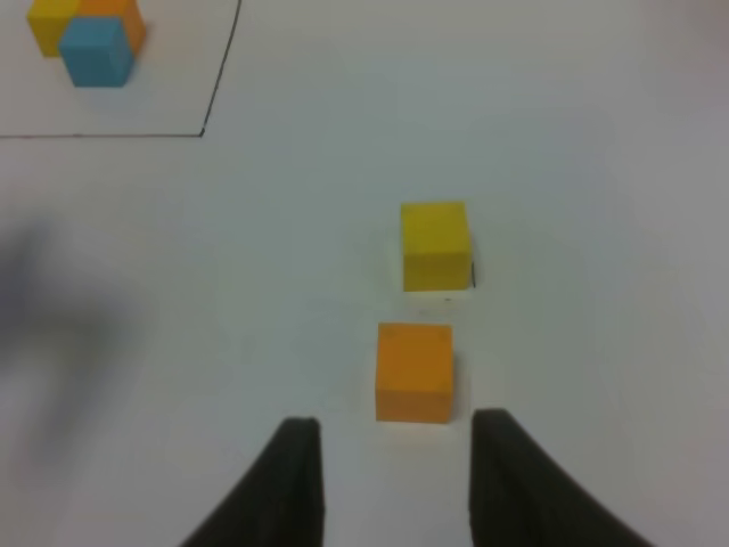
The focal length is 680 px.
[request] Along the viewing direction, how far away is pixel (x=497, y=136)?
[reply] 52.1 cm
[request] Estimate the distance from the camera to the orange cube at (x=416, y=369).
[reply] 36.0 cm
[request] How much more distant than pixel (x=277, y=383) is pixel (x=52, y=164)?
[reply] 11.4 cm
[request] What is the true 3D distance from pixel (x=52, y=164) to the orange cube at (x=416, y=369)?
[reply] 32.5 cm
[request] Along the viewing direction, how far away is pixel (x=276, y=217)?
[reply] 47.5 cm
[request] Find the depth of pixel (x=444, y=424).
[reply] 38.0 cm
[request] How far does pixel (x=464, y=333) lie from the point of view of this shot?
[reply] 41.6 cm
